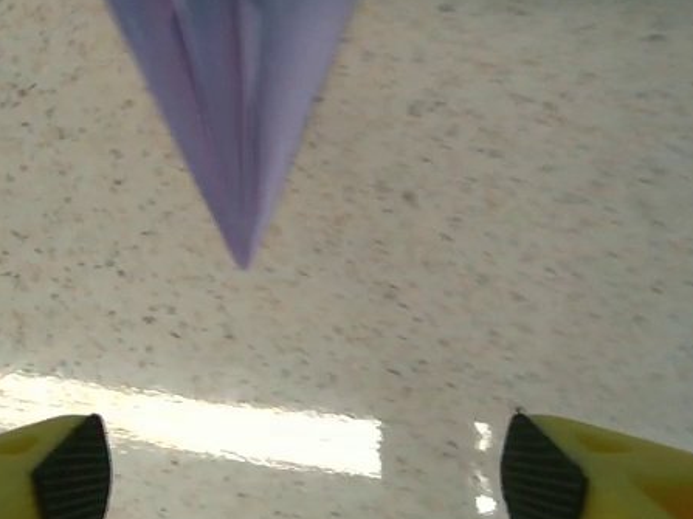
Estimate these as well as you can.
1. find the forward offset of the paper plane near 233,13 from the fingertips along the tool axis
(in mm) Roughly is fine. Tell me briefly.
About 159 mm, forward only.
2. what in-plane offset gets the end effector aligned with the paper plane near 233,13 in the wrist cam view
(in mm) Roughly is fine. Answer in a sentence.
Move 25 mm left and 43 mm up to align with the paper plane near 233,13.
